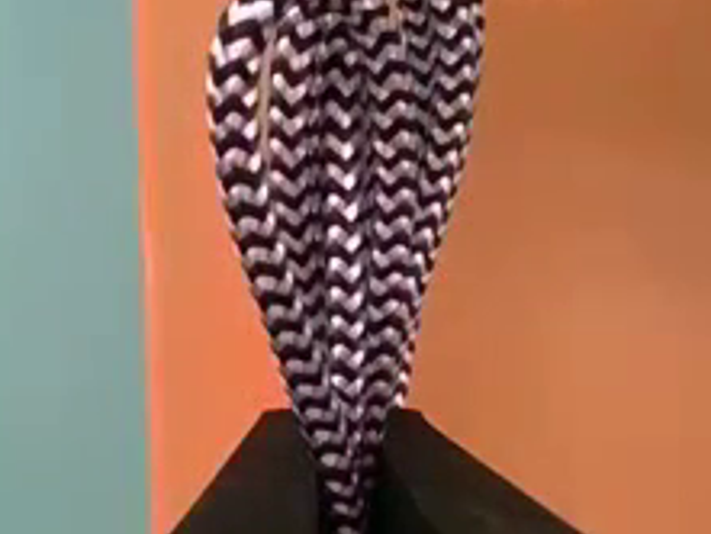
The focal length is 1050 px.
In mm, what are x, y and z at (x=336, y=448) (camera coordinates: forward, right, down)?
(99, -2, 17)

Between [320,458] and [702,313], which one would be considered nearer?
[320,458]

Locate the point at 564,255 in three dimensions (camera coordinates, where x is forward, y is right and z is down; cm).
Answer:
(23.2, 4.4, -0.2)

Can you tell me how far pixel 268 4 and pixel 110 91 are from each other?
187 millimetres

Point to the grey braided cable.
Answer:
(345, 72)

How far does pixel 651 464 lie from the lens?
0.23 metres

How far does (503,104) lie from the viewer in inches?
8.99

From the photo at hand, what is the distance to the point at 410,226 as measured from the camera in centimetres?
10.1

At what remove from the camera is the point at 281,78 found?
0.10 meters

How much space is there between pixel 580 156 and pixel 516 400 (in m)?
0.06

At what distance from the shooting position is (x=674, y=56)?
0.719 ft

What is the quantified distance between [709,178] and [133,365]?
0.15 metres

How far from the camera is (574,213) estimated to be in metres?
0.23

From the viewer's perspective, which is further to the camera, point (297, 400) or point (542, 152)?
point (542, 152)

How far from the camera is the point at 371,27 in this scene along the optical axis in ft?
0.32

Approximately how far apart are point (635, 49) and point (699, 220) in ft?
0.12

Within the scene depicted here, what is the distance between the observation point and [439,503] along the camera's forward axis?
3.22 inches

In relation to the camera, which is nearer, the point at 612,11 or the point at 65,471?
the point at 612,11
